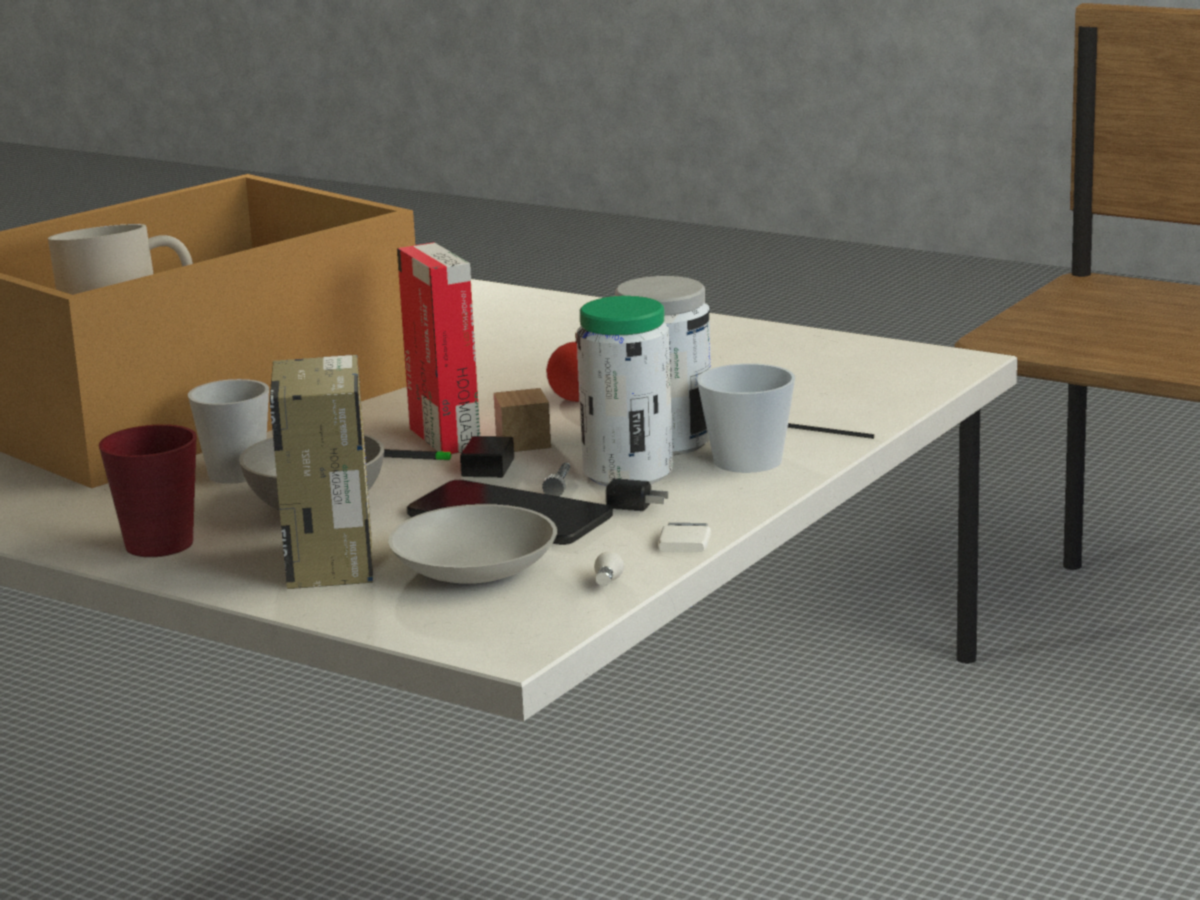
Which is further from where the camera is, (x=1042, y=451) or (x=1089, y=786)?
(x=1042, y=451)

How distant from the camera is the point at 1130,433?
13.502 ft

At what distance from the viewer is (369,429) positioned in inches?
84.52

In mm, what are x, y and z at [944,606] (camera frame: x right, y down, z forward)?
(506, 230, 3442)

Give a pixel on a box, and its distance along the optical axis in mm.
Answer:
(321, 471), 1769 mm

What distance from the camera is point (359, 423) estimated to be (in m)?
1.760

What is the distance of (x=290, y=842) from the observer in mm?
2854

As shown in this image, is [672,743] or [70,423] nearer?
[70,423]

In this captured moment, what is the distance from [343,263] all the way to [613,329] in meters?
0.357

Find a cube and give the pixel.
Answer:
(523, 418)

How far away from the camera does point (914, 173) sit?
17.323 feet

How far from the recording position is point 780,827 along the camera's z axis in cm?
284.0

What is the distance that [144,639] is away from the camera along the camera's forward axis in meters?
3.446

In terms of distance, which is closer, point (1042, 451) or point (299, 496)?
point (299, 496)

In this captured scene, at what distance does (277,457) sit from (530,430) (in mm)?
358

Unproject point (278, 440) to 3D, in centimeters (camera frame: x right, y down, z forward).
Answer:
(-24.1, -0.7, 175.7)

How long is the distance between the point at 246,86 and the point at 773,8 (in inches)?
64.97

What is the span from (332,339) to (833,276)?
307.6 centimetres

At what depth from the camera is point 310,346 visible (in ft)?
7.107
